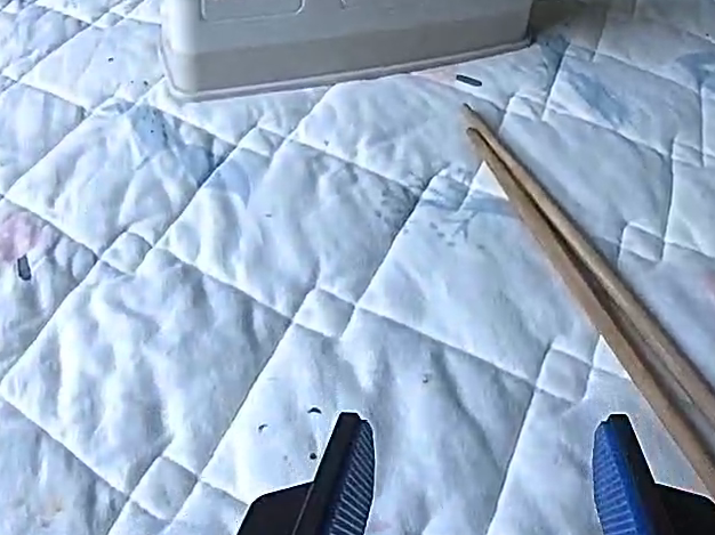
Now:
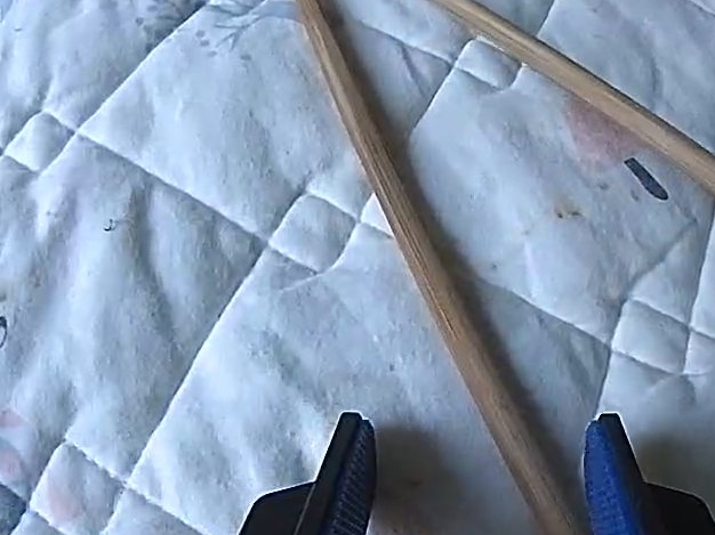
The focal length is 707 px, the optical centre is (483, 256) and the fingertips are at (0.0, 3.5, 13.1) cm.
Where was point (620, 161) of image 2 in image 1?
out of view
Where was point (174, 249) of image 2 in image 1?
[477, 393]
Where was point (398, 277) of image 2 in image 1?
[634, 403]
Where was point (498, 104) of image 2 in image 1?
[660, 275]
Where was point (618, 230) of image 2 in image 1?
out of view
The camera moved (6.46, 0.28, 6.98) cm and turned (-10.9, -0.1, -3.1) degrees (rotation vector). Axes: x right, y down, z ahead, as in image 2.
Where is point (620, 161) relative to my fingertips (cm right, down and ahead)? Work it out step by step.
Same point in image 1: out of view, so can't triangulate
Depth ~ 18.5 cm
Right of the camera = (x - centre x) * depth / focal length = (620 - 483) * 18.5 / 707 = 3.6 cm
Down from the camera = (y - centre y) * depth / focal length = (161 - 256) * 18.5 / 707 = -2.5 cm
From the fingertips = (right, down, depth) - fingertips = (3.6, -2.5, 18.5) - (0.0, 3.5, 13.1) = (3.6, -6.0, 5.4) cm
Between the fingers? no
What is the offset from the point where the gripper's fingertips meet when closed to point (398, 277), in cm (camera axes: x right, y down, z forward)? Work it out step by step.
Same point in image 1: (634, 403)
Lens distortion: small
Without the rotation = (634, 403) rotated by (10.9, 0.1, 3.1) degrees = (628, 274)
Shift in x = 628 - 398 = 230 px
Pixels from centre = 628 - 483 = 145 px
Depth = (focal length * move right - pixels from centre * move ahead) / shift = (707 * 6.46 - 145 * 6.98) / 230 = (4567.22 - 1012.1) / 230 = 3555.12 / 230 = 15.5 cm
Right of the camera = (x - centre x) * depth / focal length = (398 - 483) * 15.5 / 707 = -1.9 cm
Down from the camera = (y - centre y) * depth / focal length = (277 - 256) * 15.5 / 707 = 0.5 cm
From the fingertips = (right, down, depth) - fingertips = (-1.9, 0.5, 15.5) - (0.0, 3.5, 13.1) = (-1.9, -3.0, 2.4) cm
Between the fingers? no
